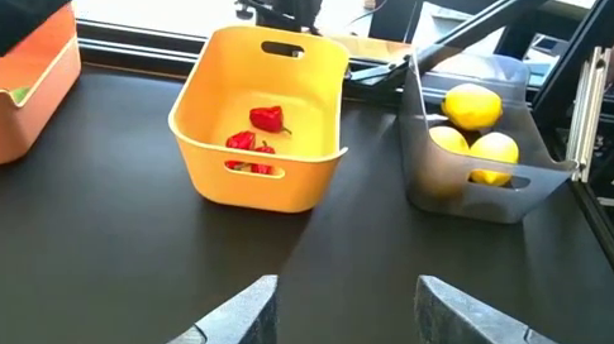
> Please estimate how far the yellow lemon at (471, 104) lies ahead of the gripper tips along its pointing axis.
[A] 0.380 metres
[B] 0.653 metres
[A]
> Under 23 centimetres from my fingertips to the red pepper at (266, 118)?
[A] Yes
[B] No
[B]
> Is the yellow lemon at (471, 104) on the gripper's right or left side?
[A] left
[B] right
[B]
